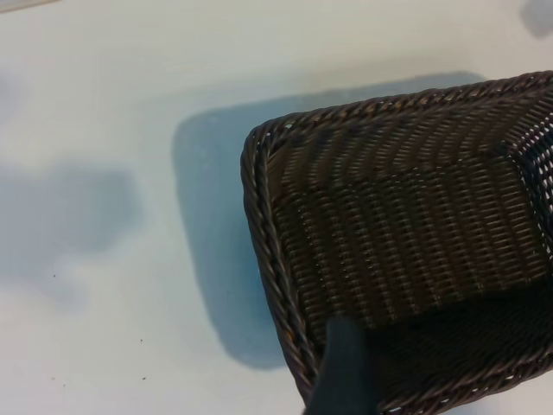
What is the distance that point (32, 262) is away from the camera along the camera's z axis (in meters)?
0.23

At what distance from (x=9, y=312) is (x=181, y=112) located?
0.462 ft

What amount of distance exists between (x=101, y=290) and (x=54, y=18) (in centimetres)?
16.8

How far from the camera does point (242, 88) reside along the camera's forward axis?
289 mm

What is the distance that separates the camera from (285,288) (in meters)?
0.22

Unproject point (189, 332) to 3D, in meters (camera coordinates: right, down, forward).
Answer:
(-0.049, 0.073, 0.240)

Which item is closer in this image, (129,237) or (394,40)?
(129,237)

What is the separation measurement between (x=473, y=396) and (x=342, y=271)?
0.09 metres

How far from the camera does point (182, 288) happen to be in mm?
246

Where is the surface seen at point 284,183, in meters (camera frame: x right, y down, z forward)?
(0.001, -0.007, 0.260)

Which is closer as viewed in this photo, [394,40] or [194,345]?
[194,345]

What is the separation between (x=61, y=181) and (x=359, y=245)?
17.3cm

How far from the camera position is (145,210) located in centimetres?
25.3

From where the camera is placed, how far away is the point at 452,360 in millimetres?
242

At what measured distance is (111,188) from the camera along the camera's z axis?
25.2cm

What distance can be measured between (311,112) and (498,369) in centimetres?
16.6

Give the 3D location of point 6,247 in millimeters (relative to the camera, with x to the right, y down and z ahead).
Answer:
(-141, 26, 231)

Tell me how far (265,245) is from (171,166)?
8.5 centimetres

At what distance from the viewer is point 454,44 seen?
0.34m

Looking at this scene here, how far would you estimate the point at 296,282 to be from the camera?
25.6cm
